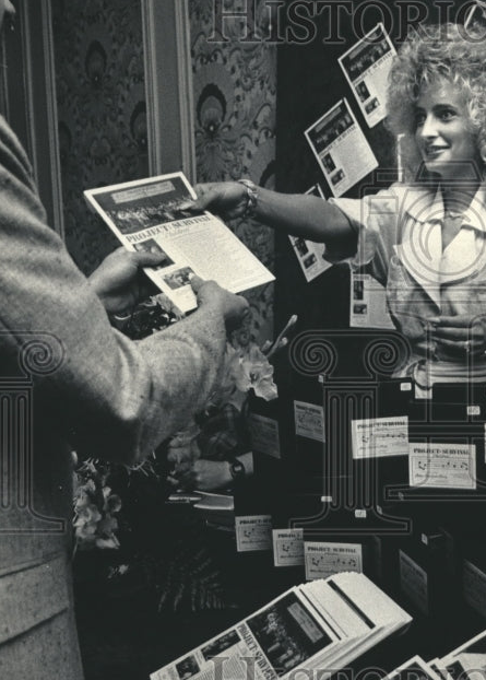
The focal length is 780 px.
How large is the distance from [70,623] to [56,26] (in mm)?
1023

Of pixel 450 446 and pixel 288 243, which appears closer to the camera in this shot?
pixel 450 446

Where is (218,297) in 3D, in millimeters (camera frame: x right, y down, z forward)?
(-29, -52, 986)

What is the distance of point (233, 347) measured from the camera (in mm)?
1501

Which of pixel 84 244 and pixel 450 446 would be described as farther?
pixel 84 244

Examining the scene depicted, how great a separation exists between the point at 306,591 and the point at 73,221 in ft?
2.60

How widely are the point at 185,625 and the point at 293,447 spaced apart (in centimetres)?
36

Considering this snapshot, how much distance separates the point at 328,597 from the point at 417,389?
385mm

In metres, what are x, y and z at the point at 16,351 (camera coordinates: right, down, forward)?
(-0.21, 0.01, 0.74)

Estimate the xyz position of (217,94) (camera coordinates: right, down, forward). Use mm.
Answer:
(-47, -467, 1513)

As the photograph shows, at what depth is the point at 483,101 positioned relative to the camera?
1.28m

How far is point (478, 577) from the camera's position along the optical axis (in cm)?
126

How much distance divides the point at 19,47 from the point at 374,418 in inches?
35.1

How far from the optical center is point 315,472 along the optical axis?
54.4 inches

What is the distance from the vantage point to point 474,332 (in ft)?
4.31

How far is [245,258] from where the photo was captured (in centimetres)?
117

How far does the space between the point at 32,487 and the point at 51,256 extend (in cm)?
27

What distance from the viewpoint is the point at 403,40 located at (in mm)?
1386

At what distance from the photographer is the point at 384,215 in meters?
1.42

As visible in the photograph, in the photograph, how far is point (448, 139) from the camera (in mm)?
1318
